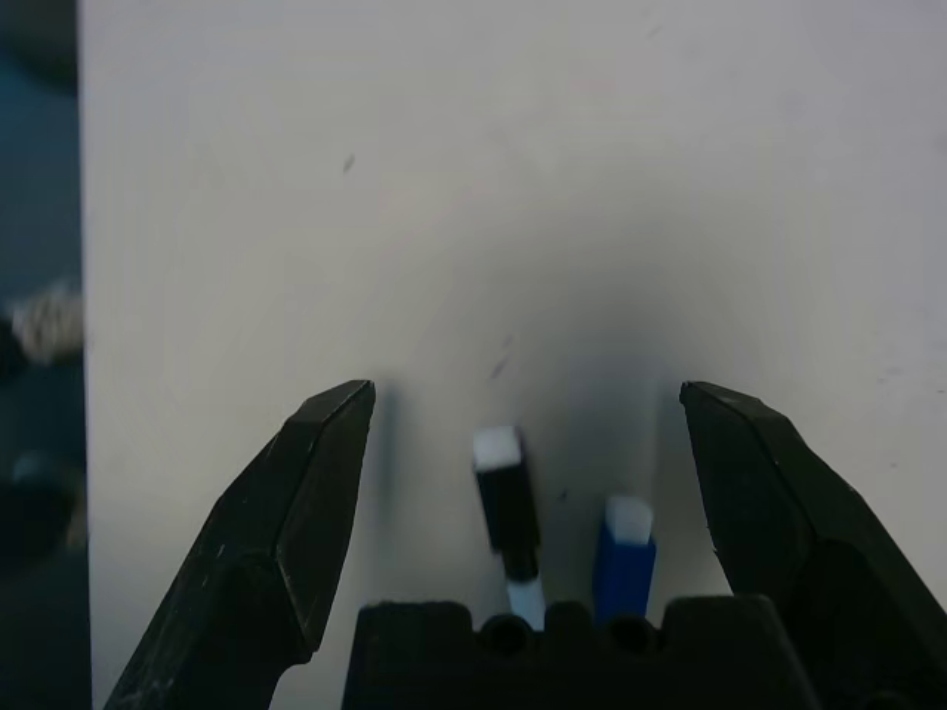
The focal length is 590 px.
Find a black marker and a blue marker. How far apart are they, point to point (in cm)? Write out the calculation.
Black marker: pixel (511, 518), depth ≈ 14.9 cm
Blue marker: pixel (625, 556), depth ≈ 14.3 cm
Gap in the image plane ≈ 2.9 cm
Depth gap = 14.9 - 14.3 = 0.6 cm
Distance = √(gap in the image plane² + depth gap²) = √(2.9² + 0.6²) = 3.0 cm
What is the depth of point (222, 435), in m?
0.14
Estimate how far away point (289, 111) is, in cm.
12.8
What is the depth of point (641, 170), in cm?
13.2
